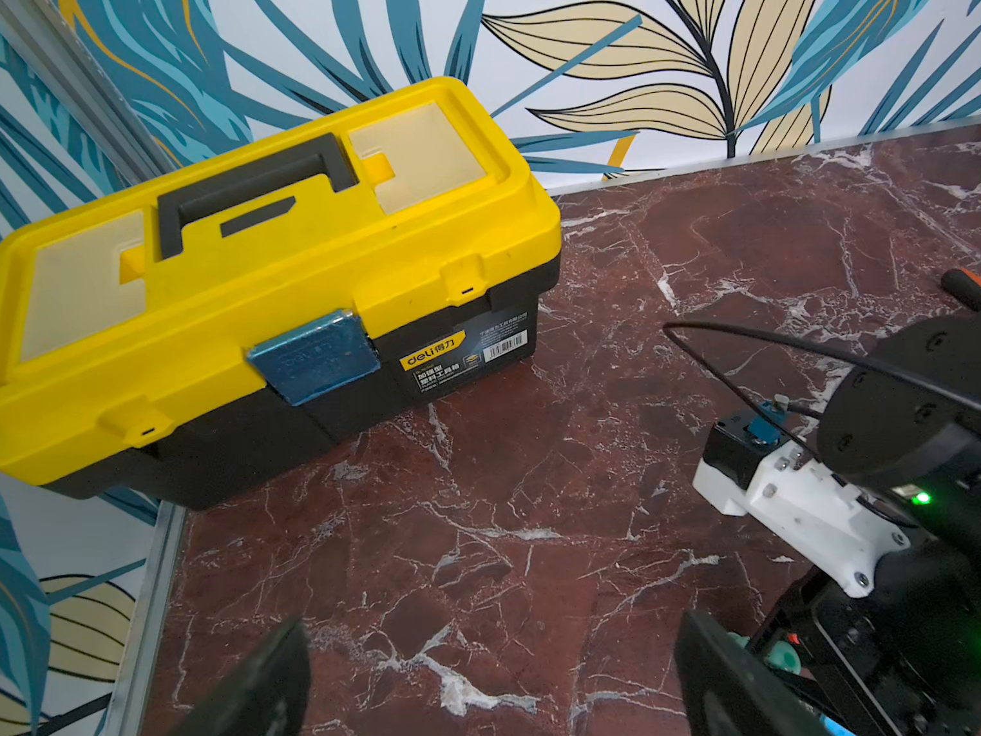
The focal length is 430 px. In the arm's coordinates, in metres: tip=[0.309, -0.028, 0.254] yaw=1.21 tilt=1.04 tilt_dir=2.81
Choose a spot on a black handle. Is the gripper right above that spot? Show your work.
Black handle: at (320, 156)
Where the gripper would land: (512, 663)
Error right in the image ≈ -0.123 m
Error up in the image ≈ 0.281 m
Image right, in the arm's axes = (cos(yaw), sin(yaw)) = (cos(1.21), sin(1.21)) = (0.353, 0.936)
Image up, in the arm's axes = (-sin(yaw), cos(yaw)) = (-0.936, 0.353)
Move = error right × image right + error up × image up = -0.123 × (0.353, 0.936) + 0.281 × (-0.936, 0.353) = (-0.306, -0.016) m
New position = tip + move = (0.309, -0.028) + (-0.306, -0.016) = (0.003, -0.044) m
Distance to move = √((-0.306)² + (-0.016)²) = 0.306 m
Lined up (within 0.02 m)? 0.306 ≥ 0.02, so no
